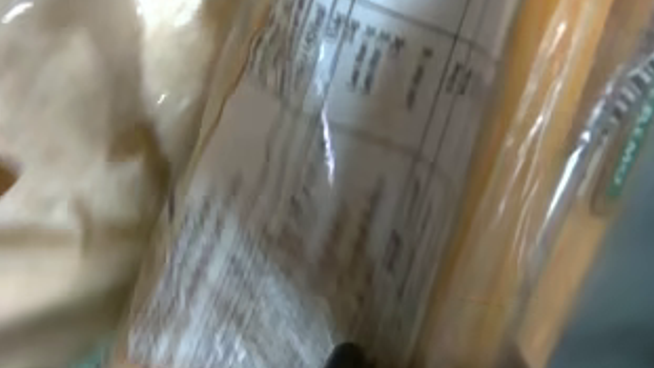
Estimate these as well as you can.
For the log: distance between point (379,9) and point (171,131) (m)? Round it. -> ~0.06m
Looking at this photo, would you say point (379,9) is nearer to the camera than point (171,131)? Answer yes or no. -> yes
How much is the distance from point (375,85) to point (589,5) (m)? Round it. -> ~0.03m
